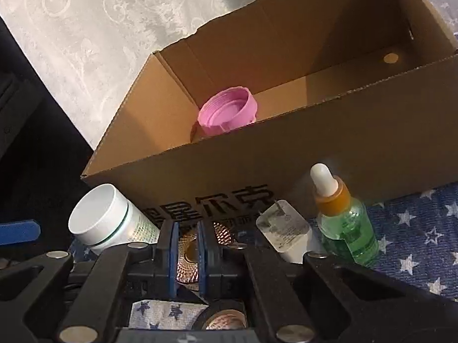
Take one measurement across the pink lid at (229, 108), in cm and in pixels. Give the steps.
Actual size ≈ 7.4 cm
Edge pixels: (197, 119), (255, 100)
Apparent size = √((255 − 197)² + (119 − 100)²) = 61 px
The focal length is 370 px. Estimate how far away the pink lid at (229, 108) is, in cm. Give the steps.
Distance from the camera = focal length × actual size / apparent size = 370 × 7.4 / 61 = 44.9 cm
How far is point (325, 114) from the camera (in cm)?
20.3
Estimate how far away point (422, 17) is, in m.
0.222
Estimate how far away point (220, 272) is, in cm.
9.2
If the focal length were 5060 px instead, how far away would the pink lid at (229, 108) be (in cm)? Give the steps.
Distance from the camera = focal length × actual size / apparent size = 5060 × 7.4 / 61 = 613.8 cm
